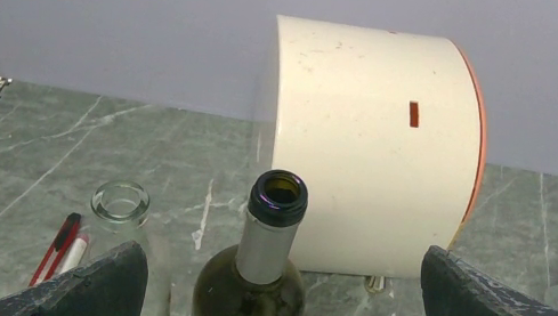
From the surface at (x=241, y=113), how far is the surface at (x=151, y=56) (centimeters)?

14.0

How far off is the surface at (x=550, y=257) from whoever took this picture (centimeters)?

63.2

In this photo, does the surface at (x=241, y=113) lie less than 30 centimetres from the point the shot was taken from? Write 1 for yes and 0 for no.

0

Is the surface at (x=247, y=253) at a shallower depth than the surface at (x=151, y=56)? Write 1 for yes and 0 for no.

1

